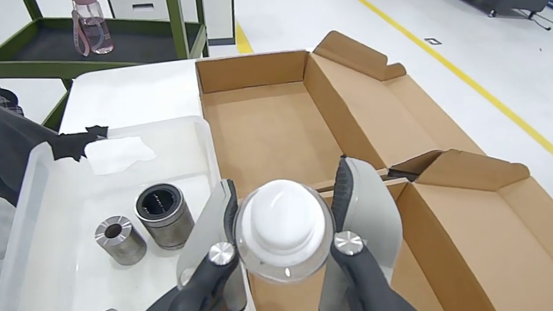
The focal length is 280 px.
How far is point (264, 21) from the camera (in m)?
2.19
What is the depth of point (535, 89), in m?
1.93
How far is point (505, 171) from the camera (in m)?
0.41
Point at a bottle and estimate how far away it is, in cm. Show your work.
Pixel: (89, 25)
Endpoints: (73, 23), (102, 14)
Apparent size = sqrt((102 - 73)^2 + (23 - 14)^2) = 30 px
Physical size ≈ 9.9 cm
Depth = focal length * physical size / apparent size = 280 * 9.9 / 30 = 92.4 cm
